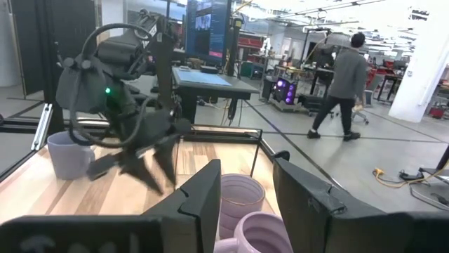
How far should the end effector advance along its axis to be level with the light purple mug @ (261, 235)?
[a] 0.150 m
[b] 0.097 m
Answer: a
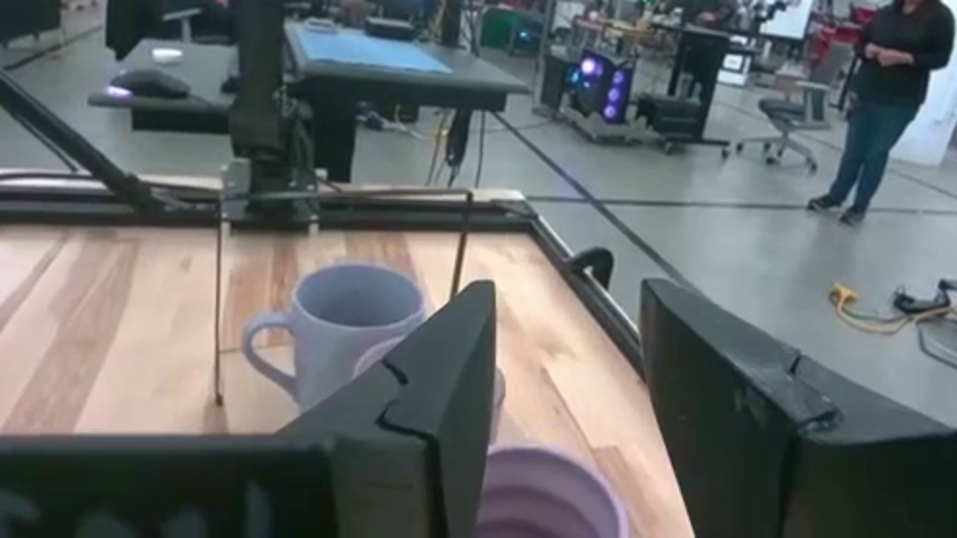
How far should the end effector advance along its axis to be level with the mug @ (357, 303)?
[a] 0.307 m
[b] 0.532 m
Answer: a
